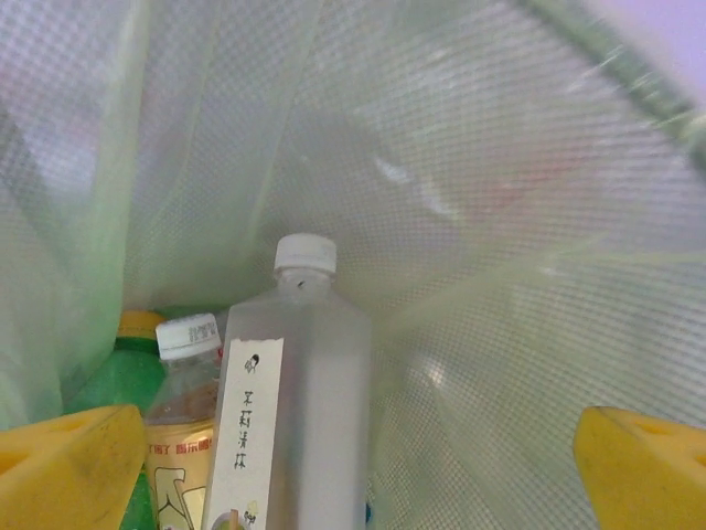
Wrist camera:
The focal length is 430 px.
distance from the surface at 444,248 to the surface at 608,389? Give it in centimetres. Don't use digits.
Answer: eight centimetres
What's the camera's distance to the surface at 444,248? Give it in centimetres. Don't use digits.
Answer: eighteen centimetres
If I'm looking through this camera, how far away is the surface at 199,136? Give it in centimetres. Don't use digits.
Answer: fifteen centimetres
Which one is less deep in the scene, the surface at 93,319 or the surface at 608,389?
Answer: the surface at 608,389
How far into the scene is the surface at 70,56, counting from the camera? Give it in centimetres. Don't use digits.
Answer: eleven centimetres
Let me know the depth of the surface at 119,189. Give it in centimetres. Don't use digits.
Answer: sixteen centimetres
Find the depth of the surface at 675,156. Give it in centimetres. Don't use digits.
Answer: eleven centimetres
